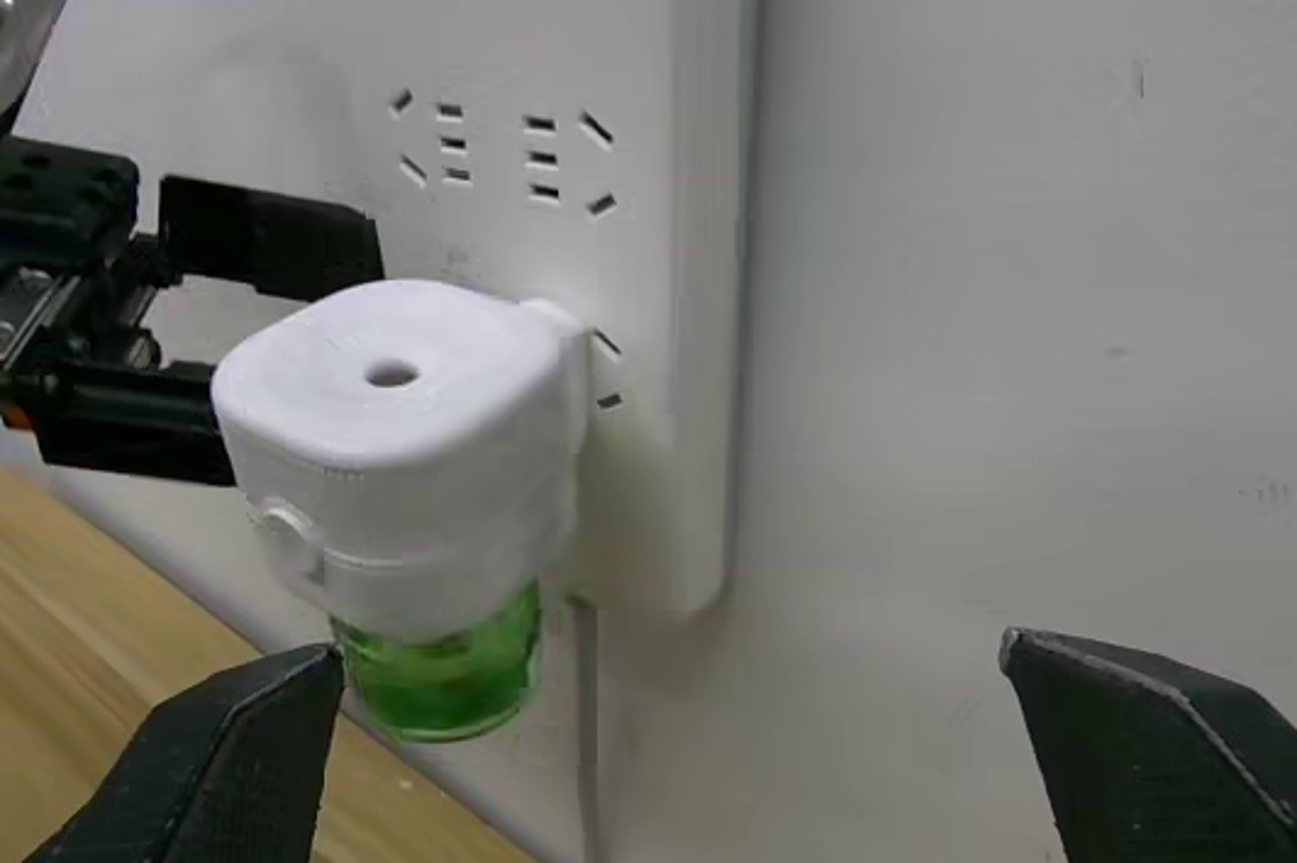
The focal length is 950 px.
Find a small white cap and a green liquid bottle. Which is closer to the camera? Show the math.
Small white cap: pixel (405, 422), depth: about 14.7 cm
Green liquid bottle: pixel (447, 691), depth: about 18.1 cm
Compare the depths: 14.7 < 18.1
Closer: small white cap
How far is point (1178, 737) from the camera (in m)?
0.076
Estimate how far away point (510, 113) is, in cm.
17.7
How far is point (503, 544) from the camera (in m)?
0.167
